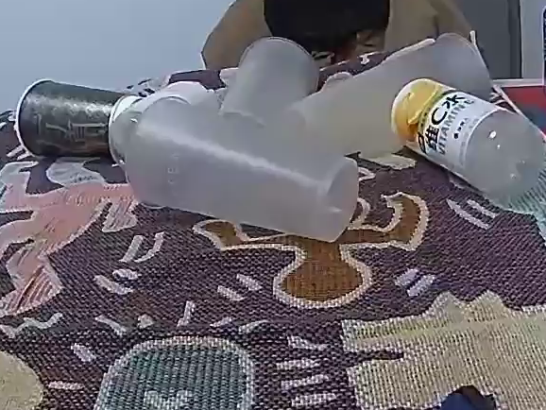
If someone named the wrong side of the dark printed cup at pixel x=70, y=118 for the yellow-capped bottle at pixel x=471, y=137 from the camera's view, which side would a correction say: left or right? right
Where, right or left, would the dark printed cup at pixel x=70, y=118 be in a top-bottom flipped copy of the picture? left
In a depth map coloured red for near and blue for far, would the dark printed cup at pixel x=70, y=118 be bluer than the yellow-capped bottle at pixel x=471, y=137? yes
